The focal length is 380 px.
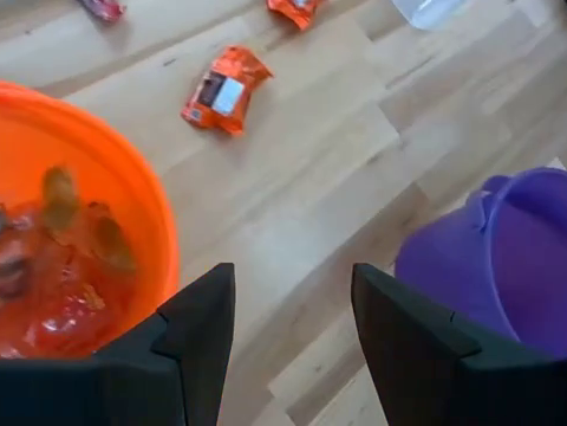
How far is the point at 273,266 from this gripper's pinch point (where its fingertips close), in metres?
0.200

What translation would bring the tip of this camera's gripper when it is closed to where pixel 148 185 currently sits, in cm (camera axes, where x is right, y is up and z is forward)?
(-6.8, 3.3, 6.8)

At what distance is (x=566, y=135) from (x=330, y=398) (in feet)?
1.389

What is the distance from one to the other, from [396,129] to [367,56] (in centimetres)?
8.1

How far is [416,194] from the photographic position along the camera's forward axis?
375 millimetres

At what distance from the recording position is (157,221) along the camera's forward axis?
178 mm

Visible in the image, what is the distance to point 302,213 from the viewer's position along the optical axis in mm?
327

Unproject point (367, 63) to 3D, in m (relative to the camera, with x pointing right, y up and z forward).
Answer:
(0.084, 0.150, 0.390)

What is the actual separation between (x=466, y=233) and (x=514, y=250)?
120mm

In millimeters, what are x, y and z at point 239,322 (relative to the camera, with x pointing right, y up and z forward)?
(-34, -83, 288)

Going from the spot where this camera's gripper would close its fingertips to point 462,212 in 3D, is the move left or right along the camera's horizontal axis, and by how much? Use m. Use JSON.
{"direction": "right", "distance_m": 0.126}

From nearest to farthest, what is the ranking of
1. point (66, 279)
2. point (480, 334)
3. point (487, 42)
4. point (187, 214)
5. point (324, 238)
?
point (480, 334)
point (66, 279)
point (187, 214)
point (324, 238)
point (487, 42)

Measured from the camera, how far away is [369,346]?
0.307ft

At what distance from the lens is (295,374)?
29.5 centimetres

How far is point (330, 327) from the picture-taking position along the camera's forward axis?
0.313 metres

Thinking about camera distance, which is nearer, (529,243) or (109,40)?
(109,40)

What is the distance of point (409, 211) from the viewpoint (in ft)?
1.205

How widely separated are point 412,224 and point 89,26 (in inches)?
12.85

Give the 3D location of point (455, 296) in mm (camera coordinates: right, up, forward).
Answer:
(119, -58, 270)

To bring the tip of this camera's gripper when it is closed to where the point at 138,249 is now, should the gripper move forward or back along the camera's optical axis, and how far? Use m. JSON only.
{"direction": "forward", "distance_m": 0.132}

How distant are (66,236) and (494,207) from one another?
27.1 centimetres

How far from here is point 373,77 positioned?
0.389 m

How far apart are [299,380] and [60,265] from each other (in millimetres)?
191

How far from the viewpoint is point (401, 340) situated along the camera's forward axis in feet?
0.254

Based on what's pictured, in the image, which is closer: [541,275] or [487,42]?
[541,275]

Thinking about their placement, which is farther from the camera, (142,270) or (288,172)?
(288,172)

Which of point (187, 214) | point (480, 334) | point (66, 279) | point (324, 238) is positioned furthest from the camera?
point (324, 238)
